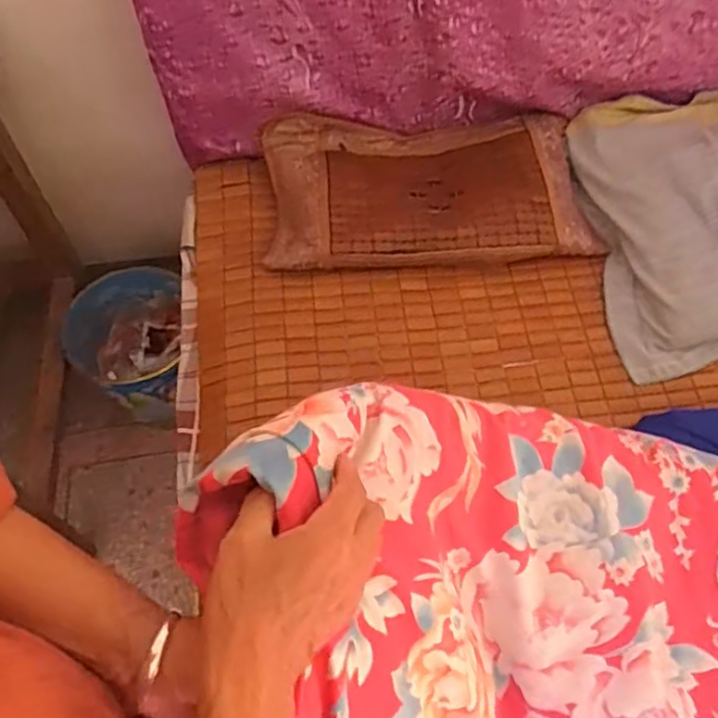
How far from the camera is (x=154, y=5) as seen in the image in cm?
83.7

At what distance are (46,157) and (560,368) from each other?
0.988 m

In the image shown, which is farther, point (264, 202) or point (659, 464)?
point (264, 202)

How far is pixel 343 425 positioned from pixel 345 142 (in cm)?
73.7

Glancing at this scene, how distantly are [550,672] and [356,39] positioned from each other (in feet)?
2.617

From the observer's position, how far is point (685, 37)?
0.952 meters

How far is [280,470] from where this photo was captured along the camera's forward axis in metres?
0.364

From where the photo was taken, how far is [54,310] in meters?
1.324

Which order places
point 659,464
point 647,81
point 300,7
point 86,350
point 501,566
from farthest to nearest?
point 86,350, point 647,81, point 300,7, point 659,464, point 501,566

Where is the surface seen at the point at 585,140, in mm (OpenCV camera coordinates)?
(355, -343, 1027)

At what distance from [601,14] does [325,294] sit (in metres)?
0.556

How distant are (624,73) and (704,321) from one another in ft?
1.318

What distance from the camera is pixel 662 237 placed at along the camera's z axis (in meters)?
0.913

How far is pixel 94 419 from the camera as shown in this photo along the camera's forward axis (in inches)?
52.22

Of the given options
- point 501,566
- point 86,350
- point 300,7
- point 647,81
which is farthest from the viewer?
point 86,350

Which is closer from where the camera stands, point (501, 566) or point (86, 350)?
point (501, 566)

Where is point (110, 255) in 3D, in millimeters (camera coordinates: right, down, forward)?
(-520, -218, 1418)

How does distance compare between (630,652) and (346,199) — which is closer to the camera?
(630,652)

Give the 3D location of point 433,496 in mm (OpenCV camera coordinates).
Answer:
(52, 95, 462)

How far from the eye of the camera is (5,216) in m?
1.141

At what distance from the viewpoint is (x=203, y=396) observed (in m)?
0.893

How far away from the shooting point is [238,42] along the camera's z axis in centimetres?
88.3

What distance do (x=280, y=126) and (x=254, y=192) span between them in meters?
0.106
